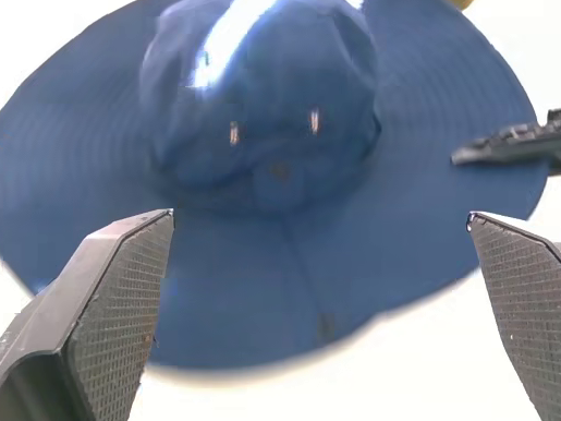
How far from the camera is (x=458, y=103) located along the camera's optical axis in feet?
0.957

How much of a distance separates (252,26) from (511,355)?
195 mm

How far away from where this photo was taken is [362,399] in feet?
1.077

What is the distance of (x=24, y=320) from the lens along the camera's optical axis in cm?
6.5

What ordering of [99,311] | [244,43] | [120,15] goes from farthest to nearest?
1. [120,15]
2. [244,43]
3. [99,311]

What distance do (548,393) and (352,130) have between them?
0.641 ft

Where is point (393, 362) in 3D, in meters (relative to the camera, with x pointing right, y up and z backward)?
(0.091, -0.122, -0.348)

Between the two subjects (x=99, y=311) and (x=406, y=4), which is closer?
(x=99, y=311)

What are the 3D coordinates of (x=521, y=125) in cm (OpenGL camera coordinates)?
(15.7, 5.5, -27.5)

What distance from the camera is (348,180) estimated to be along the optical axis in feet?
0.870

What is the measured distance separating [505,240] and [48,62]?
31.0 cm

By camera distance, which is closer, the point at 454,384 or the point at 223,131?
the point at 223,131

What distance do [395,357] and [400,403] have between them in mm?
37

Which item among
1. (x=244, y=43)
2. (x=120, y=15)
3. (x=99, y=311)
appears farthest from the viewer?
(x=120, y=15)

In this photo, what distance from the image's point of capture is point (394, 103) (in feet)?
0.986

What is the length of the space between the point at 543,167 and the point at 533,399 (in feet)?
0.732

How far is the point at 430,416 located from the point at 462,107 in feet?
0.727

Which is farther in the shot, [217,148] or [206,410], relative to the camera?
[206,410]

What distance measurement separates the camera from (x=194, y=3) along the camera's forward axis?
9.67 inches

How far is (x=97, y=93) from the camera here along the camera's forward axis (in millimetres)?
279

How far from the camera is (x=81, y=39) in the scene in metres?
0.305

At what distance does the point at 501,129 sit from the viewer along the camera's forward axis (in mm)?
282

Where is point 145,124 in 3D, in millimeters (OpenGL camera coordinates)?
(-77, 49, -242)
